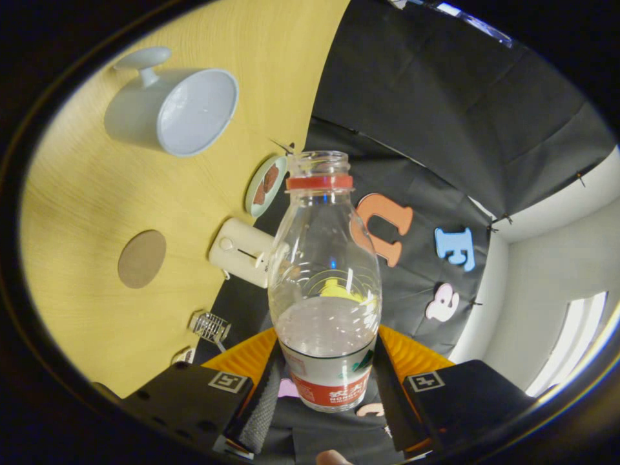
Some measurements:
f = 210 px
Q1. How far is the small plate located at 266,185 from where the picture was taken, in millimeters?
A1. ~609 millimeters

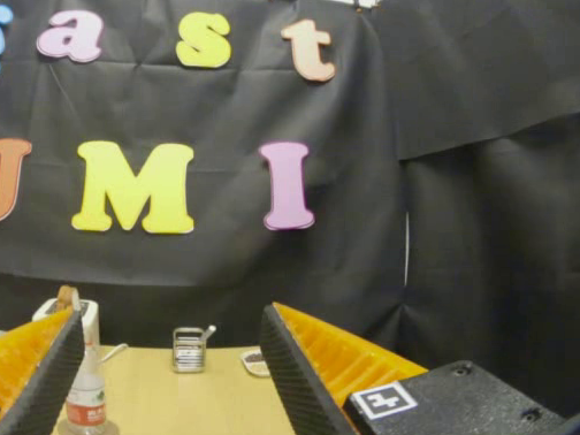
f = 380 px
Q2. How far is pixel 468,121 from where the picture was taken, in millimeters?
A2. ~1009 millimeters

